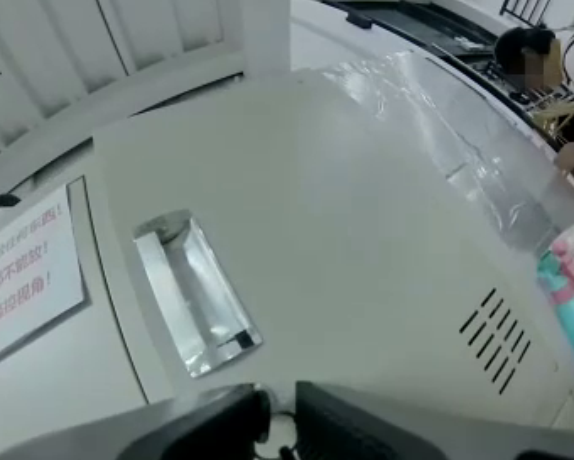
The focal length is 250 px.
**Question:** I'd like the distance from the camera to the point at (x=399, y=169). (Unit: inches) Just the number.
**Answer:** 9.3

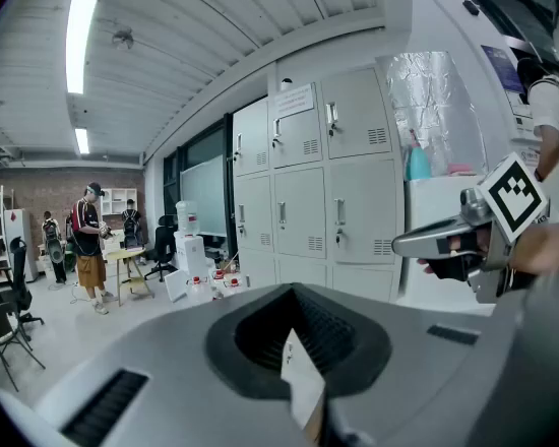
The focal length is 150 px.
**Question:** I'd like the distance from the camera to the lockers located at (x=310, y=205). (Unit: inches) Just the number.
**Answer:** 27.0

